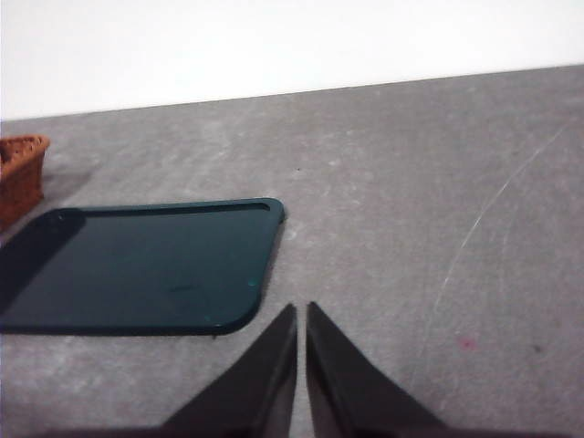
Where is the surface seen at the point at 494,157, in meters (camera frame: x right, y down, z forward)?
(0.201, -0.062, 0.427)

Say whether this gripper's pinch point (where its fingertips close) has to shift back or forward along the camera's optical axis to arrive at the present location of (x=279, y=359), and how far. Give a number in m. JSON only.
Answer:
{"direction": "back", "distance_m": 0.035}

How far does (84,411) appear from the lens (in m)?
0.243

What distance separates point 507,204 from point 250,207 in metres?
0.231

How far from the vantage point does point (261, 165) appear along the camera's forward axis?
1.596ft

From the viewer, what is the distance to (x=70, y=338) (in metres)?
0.295

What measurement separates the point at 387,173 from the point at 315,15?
0.340 m

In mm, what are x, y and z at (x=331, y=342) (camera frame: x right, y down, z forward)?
(7, 29, 95)

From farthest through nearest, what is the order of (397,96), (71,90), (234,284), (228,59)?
1. (71,90)
2. (228,59)
3. (397,96)
4. (234,284)

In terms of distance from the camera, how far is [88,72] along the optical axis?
0.722 metres

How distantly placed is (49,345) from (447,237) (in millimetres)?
306

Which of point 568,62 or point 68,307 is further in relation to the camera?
point 568,62

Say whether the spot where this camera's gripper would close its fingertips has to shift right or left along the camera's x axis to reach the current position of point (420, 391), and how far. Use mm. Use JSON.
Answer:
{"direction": "right", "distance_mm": 65}

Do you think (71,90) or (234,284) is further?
(71,90)

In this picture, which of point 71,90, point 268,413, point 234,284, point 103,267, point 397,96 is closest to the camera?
point 268,413

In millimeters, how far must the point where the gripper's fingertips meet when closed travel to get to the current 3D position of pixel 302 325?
157

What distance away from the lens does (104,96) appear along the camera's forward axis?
29.22 inches

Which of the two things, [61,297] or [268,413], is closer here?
[268,413]

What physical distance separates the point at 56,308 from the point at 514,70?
684 mm

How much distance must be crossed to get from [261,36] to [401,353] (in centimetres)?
56.6

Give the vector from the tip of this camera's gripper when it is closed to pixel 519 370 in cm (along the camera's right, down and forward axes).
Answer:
(12.0, 5.4, 10.4)

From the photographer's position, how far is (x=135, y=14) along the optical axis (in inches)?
25.99

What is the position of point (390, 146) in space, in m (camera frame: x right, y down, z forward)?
(0.107, -0.084, 0.483)

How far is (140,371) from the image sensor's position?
26.2cm

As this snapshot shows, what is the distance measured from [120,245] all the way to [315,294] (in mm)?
197

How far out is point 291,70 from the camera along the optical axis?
0.681 meters

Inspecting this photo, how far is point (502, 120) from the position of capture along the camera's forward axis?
498 millimetres
